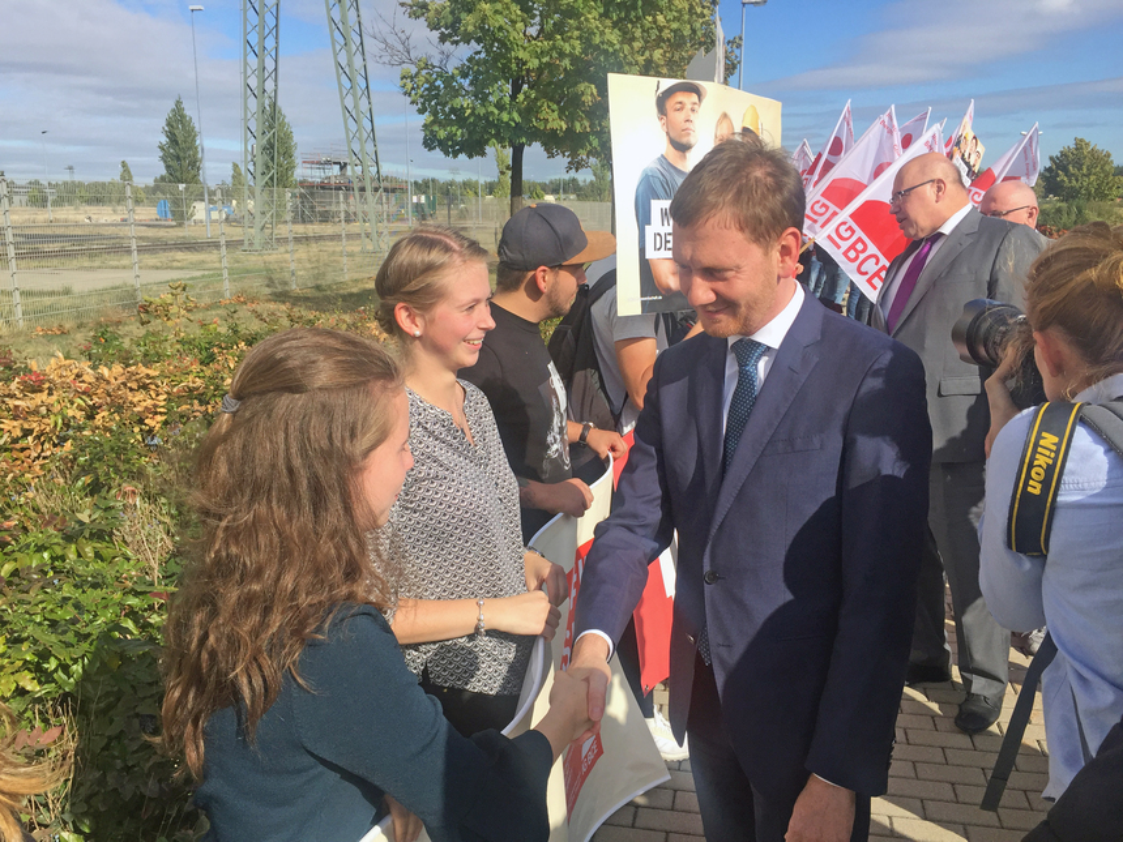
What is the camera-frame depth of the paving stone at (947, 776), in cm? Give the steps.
Opposite edges: (915, 772), (987, 777)
Physical size across the line of sight: about 30.6 cm
Apparent size = sqrt((987 - 915)^2 + (777 - 772)^2) = 72 px
Focal length: about 850 px
Depth = focal length * physical size / apparent size = 850 * 30.6 / 72 = 361.2 cm
